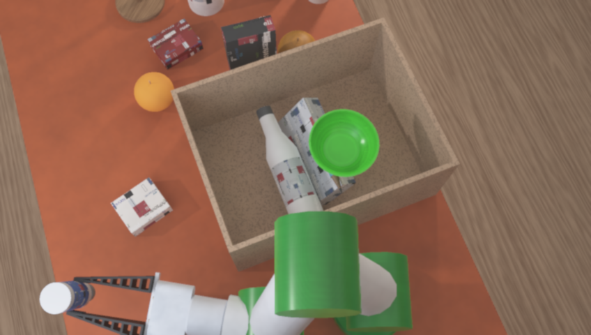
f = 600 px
Input: For the surface at (351, 24) and the box at (141, 206), whose distance to the camera is larger?
Output: surface at (351, 24)
Input: For the bottle at (287, 167) and the surface at (440, 119), whose distance to the camera is larger?
Output: surface at (440, 119)
Input: For the surface at (271, 28) and the surface at (557, 264), whose distance to the camera is larger?
Output: surface at (557, 264)
Input: Does the surface at (341, 42) fall at a range of less than 2.4 m from the camera? Answer yes or no.
Output: yes
Input: Guess how far the surface at (161, 227) is from the lens. Answer in metres. No need to be exact. Leave out the unit.
Output: 1.12
Input: What depth does the camera see the surface at (429, 193) at? Answer in metres. No need to be exact. Leave out the unit.
Output: 1.11
Input: Estimate the true distance between the surface at (271, 28) and the box at (141, 206). Answer in metres. No need to be exact. Leave out the unit.
Output: 0.40
